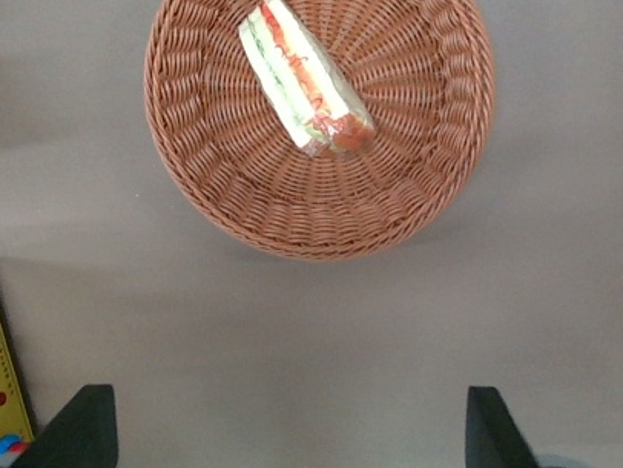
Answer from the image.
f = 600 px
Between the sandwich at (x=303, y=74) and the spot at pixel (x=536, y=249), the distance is 11.6in.
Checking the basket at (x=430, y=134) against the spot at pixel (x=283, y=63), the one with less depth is the spot at pixel (x=283, y=63).
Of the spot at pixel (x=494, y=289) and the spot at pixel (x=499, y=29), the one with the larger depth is the spot at pixel (x=494, y=289).
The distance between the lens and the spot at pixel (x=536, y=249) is 22.5in.
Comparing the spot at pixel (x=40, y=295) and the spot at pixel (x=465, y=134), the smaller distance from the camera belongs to the spot at pixel (x=465, y=134).
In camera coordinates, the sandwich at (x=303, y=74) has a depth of 17.3in.
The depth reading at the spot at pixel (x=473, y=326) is 23.8in.
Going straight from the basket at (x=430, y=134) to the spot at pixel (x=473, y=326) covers 8.2in.
